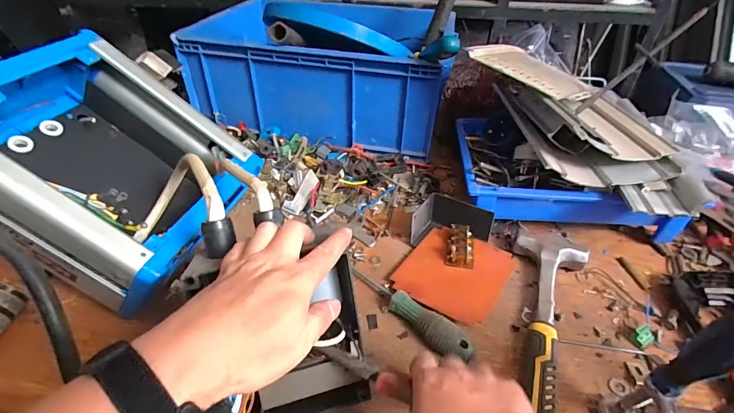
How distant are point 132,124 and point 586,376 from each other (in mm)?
635

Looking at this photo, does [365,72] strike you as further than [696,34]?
No

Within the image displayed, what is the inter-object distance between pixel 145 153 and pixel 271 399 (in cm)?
37.9

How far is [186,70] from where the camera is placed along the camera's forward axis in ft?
2.251

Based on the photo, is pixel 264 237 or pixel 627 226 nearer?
pixel 264 237

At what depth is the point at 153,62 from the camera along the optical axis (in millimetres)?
501

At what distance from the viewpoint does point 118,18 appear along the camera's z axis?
1.385 m

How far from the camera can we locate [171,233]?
39.6 centimetres

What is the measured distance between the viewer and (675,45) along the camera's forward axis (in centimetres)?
140.2

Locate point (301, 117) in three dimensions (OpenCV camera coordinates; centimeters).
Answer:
(-11.9, -16.2, 70.0)

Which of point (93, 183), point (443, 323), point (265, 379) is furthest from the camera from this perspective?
point (93, 183)

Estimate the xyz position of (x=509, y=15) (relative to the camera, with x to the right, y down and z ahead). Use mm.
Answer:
(335, -449, 898)

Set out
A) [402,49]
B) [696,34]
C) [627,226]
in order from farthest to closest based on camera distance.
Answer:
[696,34] > [402,49] > [627,226]

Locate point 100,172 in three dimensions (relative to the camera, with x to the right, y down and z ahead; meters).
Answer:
(-0.339, -0.043, 0.487)

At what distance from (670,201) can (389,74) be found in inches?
16.30

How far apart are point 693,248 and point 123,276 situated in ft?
2.373

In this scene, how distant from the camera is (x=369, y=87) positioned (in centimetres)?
63.5

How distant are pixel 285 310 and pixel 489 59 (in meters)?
0.446

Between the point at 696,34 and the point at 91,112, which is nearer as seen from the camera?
the point at 91,112

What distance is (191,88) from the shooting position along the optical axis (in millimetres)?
705

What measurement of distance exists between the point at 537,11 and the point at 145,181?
35.55 inches

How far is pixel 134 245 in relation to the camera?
36.9cm

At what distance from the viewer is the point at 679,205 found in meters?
0.451
